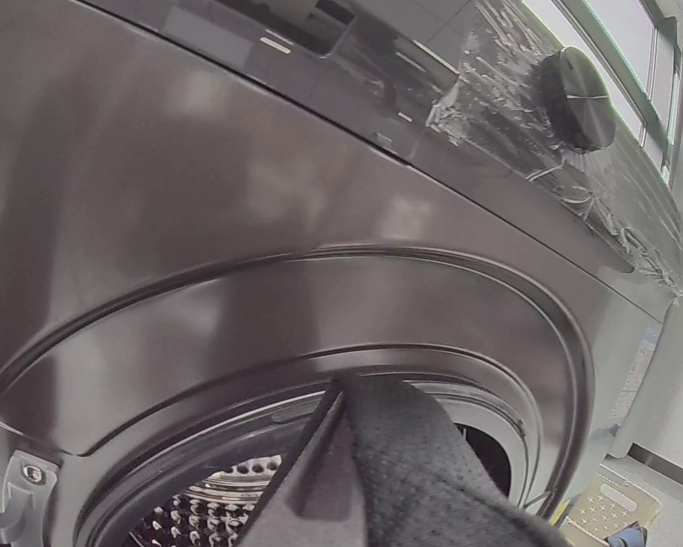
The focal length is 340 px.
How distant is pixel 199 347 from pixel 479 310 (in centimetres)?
13.6

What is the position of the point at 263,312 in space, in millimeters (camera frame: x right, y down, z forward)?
(-31, 16, 134)

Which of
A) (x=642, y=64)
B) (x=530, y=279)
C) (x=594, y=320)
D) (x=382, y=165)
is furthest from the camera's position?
(x=642, y=64)

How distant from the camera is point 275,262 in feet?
0.418

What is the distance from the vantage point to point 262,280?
0.129 meters

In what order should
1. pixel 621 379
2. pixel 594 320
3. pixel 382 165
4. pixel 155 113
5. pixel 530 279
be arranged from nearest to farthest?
pixel 155 113
pixel 382 165
pixel 530 279
pixel 594 320
pixel 621 379

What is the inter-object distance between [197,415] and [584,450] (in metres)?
0.347

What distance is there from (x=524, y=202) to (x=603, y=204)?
7.4 centimetres

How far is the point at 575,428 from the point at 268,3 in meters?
0.371

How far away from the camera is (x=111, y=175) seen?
9.8 cm

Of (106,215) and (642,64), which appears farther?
(642,64)

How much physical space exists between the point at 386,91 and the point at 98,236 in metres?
0.117

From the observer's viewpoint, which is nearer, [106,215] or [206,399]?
[106,215]

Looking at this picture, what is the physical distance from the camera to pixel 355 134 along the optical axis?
11.9 centimetres

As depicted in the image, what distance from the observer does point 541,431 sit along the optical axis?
0.239 metres

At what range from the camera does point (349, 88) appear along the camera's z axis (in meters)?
0.112

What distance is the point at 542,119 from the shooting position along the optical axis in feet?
0.461

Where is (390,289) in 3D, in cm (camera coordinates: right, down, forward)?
(2.1, 0.7, 15.0)

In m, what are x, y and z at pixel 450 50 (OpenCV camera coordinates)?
(0.044, -0.089, 0.114)

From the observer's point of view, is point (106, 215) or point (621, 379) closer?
point (106, 215)

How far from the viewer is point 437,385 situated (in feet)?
0.566

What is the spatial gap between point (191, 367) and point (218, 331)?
19 mm

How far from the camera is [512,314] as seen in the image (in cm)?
18.4
